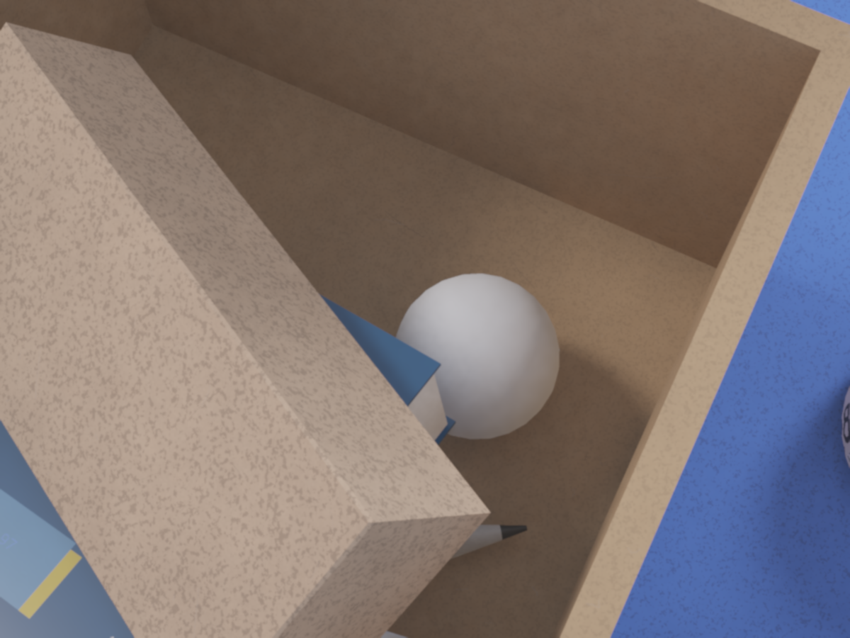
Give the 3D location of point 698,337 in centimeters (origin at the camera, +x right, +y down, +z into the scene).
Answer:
(6.9, 0.5, 39.2)

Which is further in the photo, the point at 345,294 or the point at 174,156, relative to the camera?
the point at 345,294

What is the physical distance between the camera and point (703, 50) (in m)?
0.444

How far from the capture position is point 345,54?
55.4 cm

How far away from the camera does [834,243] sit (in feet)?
1.907

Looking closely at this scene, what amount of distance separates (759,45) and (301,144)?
21.6cm

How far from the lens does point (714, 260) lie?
1.870 ft

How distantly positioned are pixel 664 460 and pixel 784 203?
7.6 cm

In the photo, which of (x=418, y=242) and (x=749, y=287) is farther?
(x=418, y=242)

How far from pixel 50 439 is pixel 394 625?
166 mm

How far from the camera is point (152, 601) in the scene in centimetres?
39.1

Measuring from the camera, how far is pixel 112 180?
0.408 m

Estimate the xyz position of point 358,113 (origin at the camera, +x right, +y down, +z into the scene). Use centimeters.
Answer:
(-2.6, -7.9, 59.7)

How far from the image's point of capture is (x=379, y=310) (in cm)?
57.1

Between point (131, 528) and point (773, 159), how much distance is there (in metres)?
0.192

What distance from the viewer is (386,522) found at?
0.356m
